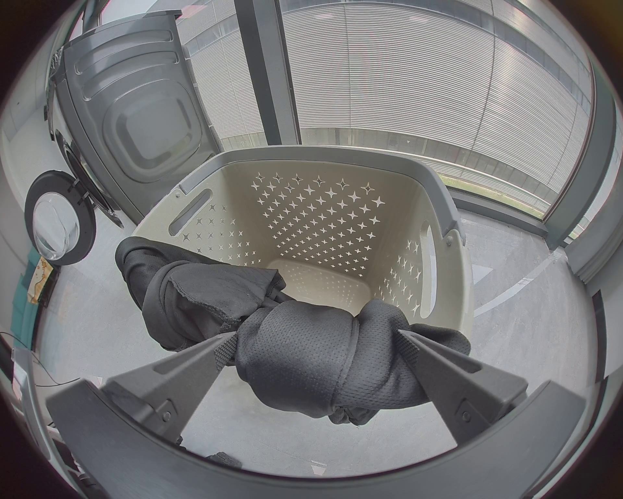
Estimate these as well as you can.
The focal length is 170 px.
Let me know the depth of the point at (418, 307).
0.165 metres
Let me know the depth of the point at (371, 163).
0.218 metres
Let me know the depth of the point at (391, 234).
0.274 metres
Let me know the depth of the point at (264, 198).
0.351 metres
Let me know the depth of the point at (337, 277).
0.451 metres
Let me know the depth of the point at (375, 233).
0.305 metres
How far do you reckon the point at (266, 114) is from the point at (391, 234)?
0.600 metres
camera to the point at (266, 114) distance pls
0.504 metres
